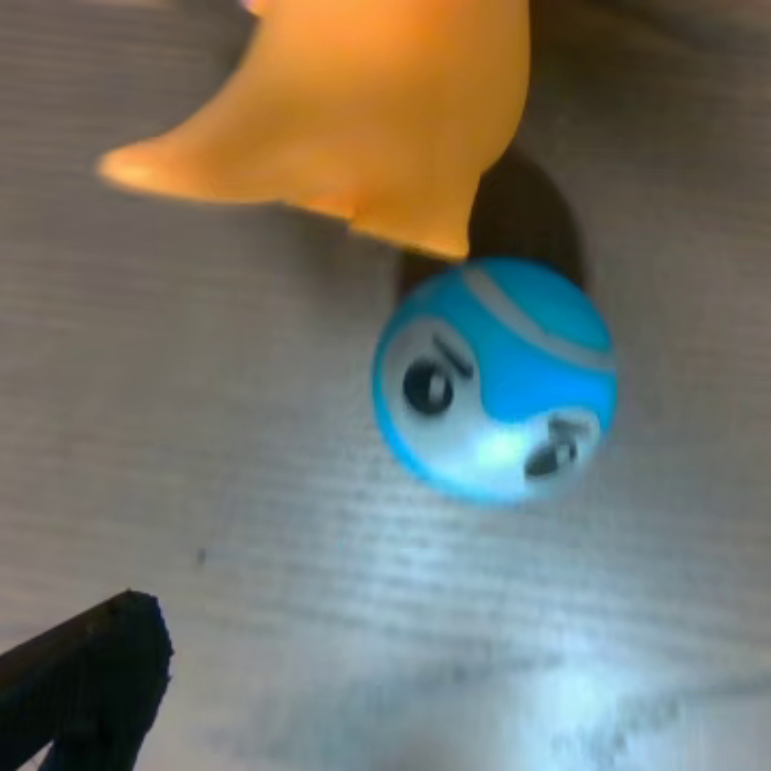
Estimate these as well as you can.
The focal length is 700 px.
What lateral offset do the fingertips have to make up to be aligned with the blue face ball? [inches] right: 0.1 inches
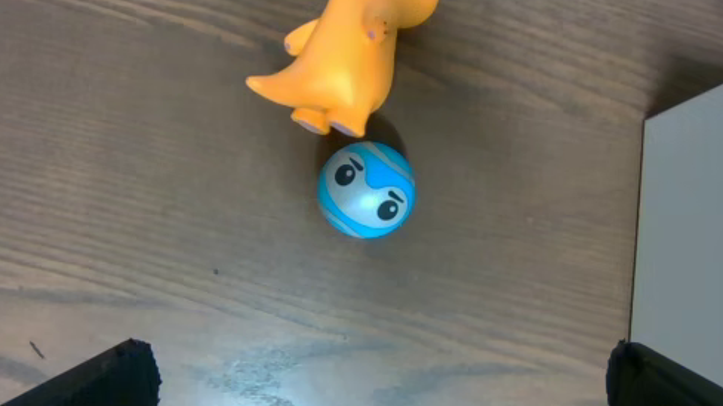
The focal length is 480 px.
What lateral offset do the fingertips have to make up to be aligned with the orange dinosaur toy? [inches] left: 1.0 inches
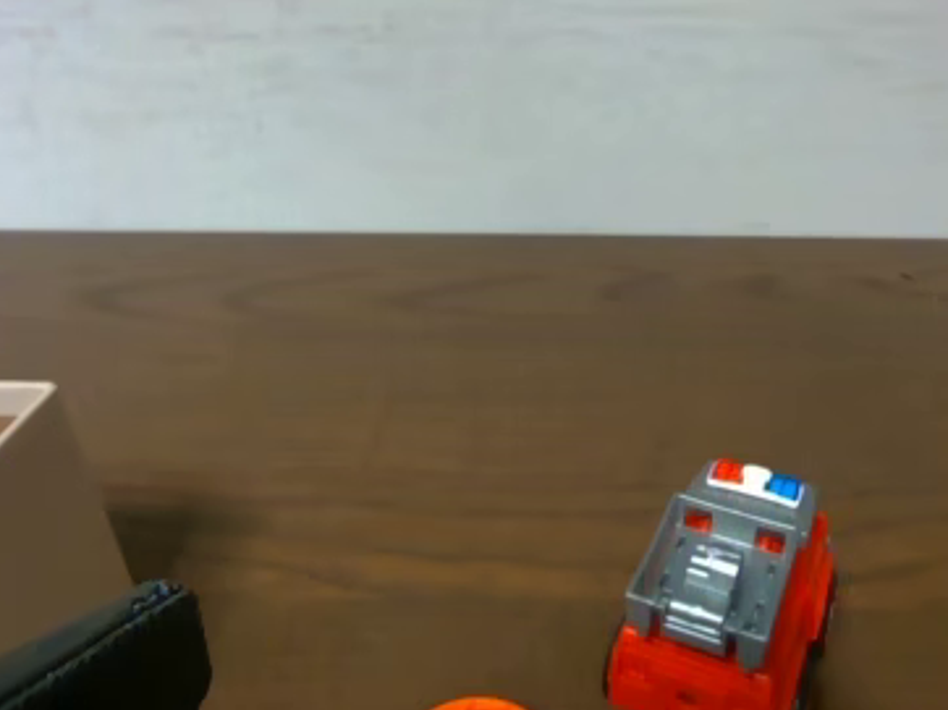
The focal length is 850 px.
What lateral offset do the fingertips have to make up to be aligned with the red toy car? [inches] right: 1.3 inches
